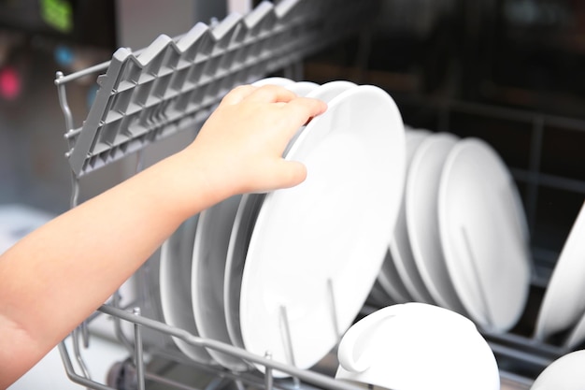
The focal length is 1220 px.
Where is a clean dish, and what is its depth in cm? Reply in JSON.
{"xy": [324, 231], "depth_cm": 99.3}
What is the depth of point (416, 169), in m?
1.072
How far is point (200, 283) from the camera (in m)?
0.931
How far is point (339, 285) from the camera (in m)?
1.022
